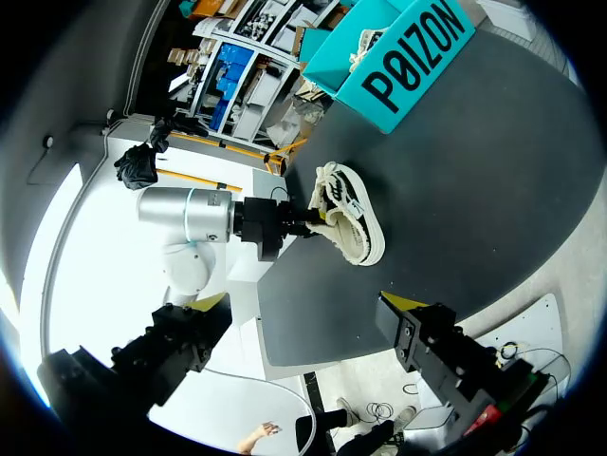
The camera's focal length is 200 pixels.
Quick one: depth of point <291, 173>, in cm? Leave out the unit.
74.7
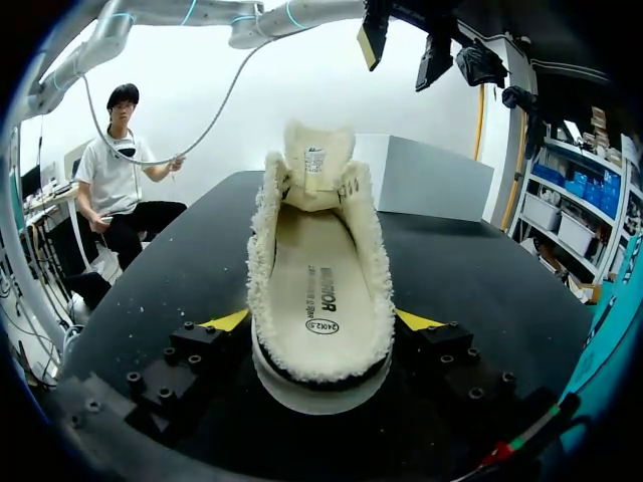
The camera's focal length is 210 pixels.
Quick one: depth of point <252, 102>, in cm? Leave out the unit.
115.5
